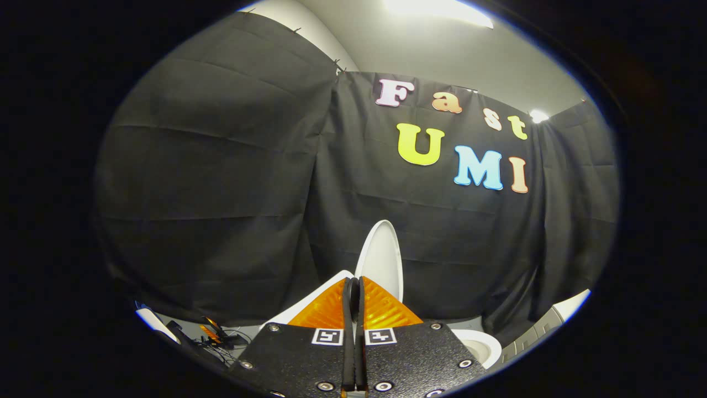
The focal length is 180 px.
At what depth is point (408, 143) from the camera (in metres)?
1.066

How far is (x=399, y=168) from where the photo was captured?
106.1 cm

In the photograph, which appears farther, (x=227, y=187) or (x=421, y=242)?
(x=421, y=242)

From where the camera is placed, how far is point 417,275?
1.007m

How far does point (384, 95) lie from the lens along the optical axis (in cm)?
109.2

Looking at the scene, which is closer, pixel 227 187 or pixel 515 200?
pixel 227 187

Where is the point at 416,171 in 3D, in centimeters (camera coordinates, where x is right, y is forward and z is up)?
(34.5, 105.4, 24.4)

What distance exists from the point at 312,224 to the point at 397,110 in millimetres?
1047

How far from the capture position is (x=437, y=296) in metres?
0.975

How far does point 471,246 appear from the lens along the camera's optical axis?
0.985 metres

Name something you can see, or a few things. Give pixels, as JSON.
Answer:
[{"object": "white toilet lid", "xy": [381, 260]}]

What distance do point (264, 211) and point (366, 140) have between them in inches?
30.32

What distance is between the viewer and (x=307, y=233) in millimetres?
1026

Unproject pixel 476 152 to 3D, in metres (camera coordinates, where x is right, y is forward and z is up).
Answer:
(0.811, 1.020, 0.431)

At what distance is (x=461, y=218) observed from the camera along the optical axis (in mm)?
1008

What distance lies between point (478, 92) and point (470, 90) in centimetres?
10.3

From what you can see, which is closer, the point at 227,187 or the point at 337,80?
the point at 227,187

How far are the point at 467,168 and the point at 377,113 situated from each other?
0.740 meters
